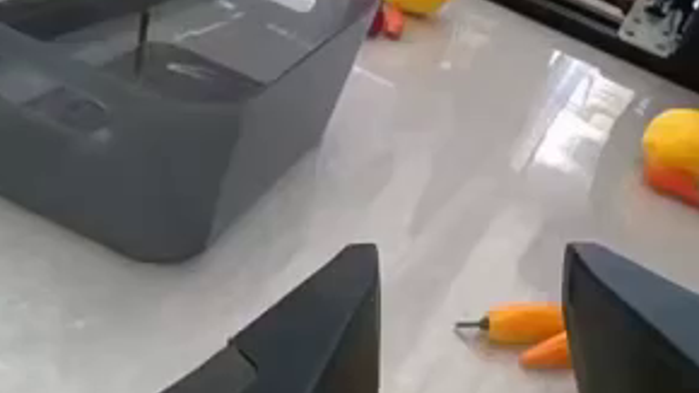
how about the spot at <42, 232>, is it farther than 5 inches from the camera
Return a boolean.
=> true
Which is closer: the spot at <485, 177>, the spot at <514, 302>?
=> the spot at <514, 302>
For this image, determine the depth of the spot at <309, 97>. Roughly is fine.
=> around 15 inches
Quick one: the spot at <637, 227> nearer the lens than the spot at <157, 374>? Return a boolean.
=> false
